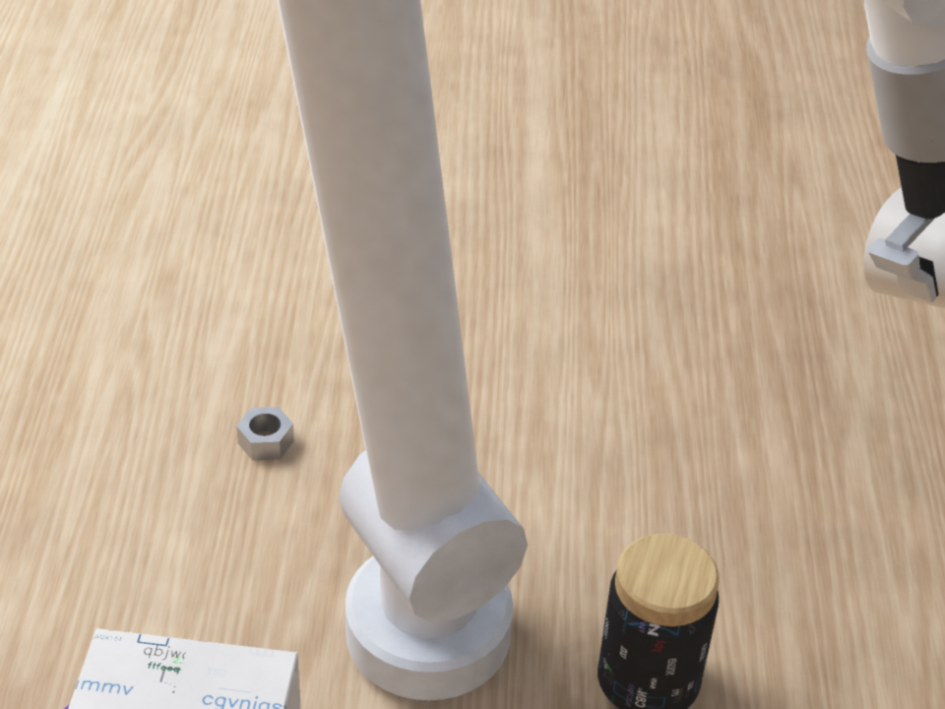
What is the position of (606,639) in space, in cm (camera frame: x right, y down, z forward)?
(7.6, 16.1, 96.2)

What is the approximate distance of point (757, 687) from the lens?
3.288 feet

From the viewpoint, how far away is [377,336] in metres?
0.799

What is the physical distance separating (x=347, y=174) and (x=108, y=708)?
26.6cm

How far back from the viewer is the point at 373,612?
98.8cm

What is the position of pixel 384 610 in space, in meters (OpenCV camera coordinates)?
(-0.051, 0.147, 0.985)

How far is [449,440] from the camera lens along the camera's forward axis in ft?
2.832

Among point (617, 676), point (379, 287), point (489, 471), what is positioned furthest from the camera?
point (489, 471)

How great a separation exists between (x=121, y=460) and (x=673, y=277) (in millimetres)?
429

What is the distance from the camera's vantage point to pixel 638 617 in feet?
3.045

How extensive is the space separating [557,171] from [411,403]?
561 mm

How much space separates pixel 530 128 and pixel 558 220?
0.395 feet

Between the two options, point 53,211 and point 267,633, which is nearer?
point 267,633

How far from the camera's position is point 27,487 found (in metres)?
1.094

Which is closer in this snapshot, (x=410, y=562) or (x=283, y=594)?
(x=410, y=562)

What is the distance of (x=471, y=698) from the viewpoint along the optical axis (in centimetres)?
98.9

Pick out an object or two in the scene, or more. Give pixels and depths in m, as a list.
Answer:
- nut (265, 423): 1.134 m

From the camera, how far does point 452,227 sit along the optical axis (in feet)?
4.274
